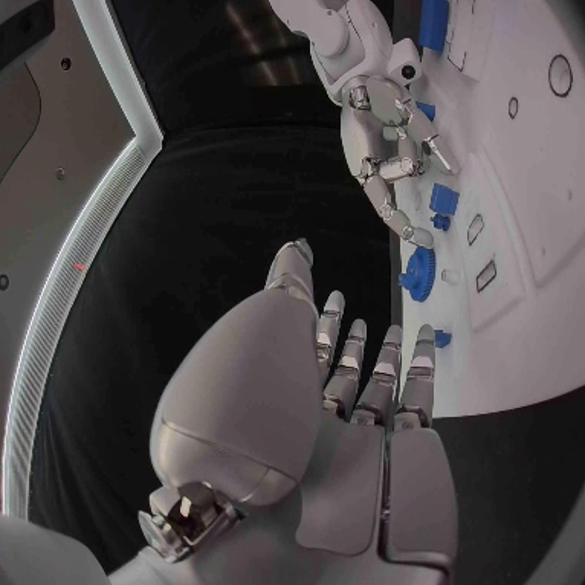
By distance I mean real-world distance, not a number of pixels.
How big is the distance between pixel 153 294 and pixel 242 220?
1.508 feet

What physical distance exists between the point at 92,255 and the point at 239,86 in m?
1.31

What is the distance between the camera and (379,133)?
19.4 cm

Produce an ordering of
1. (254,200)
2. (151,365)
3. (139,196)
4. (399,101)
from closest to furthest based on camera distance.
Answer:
(399,101)
(151,365)
(254,200)
(139,196)

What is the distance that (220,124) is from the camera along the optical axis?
4.211ft

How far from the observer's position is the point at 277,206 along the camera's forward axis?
828mm

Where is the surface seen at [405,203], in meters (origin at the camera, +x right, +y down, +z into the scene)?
(0.193, -0.117, 0.316)

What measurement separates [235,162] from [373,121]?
1028mm

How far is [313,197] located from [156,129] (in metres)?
1.51

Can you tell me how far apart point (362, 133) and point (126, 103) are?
1796 mm

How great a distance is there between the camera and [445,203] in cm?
16.5

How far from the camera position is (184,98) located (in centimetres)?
116.8

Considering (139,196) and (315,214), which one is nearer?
(315,214)

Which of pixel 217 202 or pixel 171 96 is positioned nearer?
pixel 217 202

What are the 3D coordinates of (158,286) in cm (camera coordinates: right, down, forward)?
(-57.4, -1.8, 78.4)

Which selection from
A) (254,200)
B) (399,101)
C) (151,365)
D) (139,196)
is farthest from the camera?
(139,196)

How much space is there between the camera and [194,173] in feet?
3.54

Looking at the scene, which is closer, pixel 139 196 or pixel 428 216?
pixel 428 216

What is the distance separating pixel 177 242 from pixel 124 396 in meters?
0.59

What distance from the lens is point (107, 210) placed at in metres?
1.02

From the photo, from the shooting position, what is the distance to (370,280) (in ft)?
2.04

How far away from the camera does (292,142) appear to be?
3.376 feet

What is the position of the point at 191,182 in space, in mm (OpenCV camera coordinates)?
(-570, -504, 1046)
